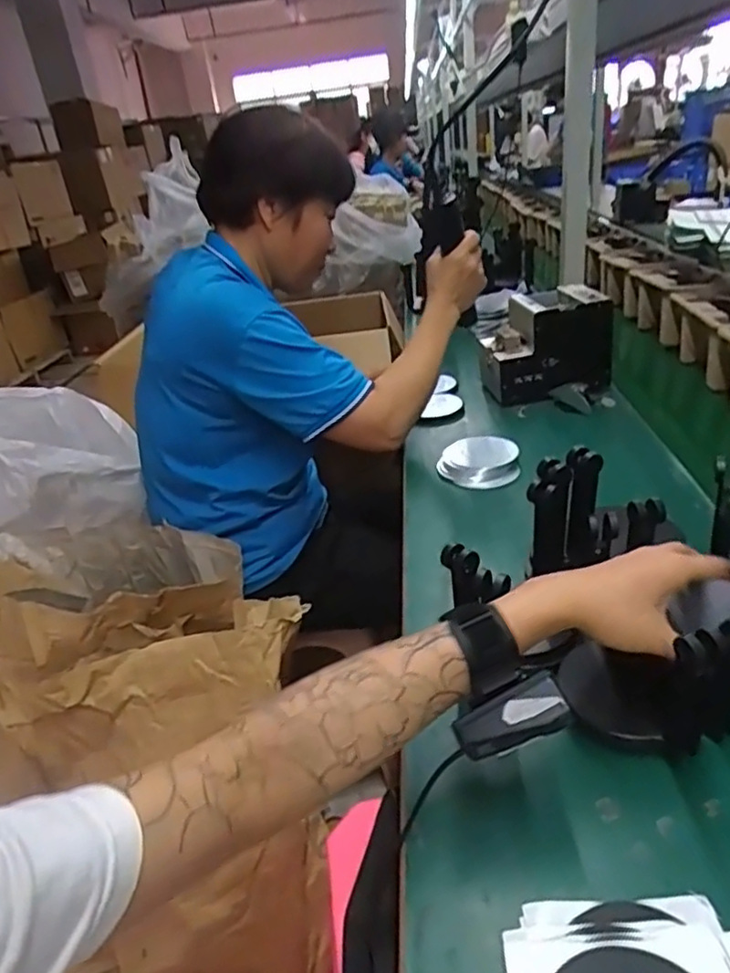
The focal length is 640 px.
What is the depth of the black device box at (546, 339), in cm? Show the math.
Opposite edges: (479, 344), (612, 344)
True size ≈ 21.7 cm
Apparent size = 612 - 479 = 133 px
Distance = focal length × true size / apparent size = 640 × 21.7 / 133 = 104.4 cm
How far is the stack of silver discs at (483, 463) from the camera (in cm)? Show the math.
Opposite edges: (436, 467), (520, 467)
True size ≈ 11.3 cm
Apparent size = 520 - 436 = 84 px
Distance = focal length × true size / apparent size = 640 × 11.3 / 84 = 86.1 cm
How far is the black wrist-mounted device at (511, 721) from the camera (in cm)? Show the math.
Opposite edges: (460, 749), (561, 693)
True size ≈ 7.1 cm
Apparent size = √((561 - 460)² + (749 - 693)²) = 115 px
Distance = focal length × true size / apparent size = 640 × 7.1 / 115 = 39.5 cm
